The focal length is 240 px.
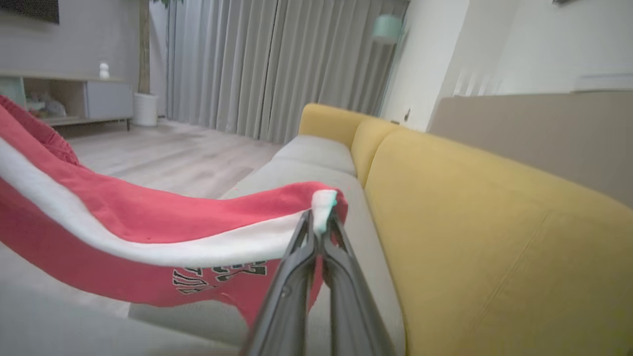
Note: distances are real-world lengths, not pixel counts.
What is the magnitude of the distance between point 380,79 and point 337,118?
3.824ft

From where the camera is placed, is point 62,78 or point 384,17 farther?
point 384,17

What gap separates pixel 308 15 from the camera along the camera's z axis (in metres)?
2.972

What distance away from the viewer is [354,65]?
316.2cm

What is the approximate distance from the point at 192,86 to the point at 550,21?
368.9 centimetres

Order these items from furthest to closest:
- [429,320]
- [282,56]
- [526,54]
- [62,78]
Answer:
[282,56] > [62,78] > [526,54] > [429,320]

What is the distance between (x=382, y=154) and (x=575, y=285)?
3.261ft

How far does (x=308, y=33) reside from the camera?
10.004 ft

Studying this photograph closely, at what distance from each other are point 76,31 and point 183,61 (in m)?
1.298

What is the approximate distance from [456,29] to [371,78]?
190.9cm

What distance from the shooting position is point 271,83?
3.291 m

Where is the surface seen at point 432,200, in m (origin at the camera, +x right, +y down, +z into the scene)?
(0.287, 0.004, 0.606)

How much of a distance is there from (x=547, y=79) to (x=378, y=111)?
2.422 metres

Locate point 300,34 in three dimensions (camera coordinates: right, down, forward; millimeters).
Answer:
(-202, -2076, 3057)

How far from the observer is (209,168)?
2032 mm

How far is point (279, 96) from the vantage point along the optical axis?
3.351 metres

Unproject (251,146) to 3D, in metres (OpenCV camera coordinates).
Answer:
(-0.818, -0.647, 3.055)

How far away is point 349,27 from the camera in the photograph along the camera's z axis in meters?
3.006

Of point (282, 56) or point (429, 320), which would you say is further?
point (282, 56)

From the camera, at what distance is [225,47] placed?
314.8 centimetres

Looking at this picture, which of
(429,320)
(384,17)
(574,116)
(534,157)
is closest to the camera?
(429,320)

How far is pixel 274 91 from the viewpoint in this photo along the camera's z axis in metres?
3.330
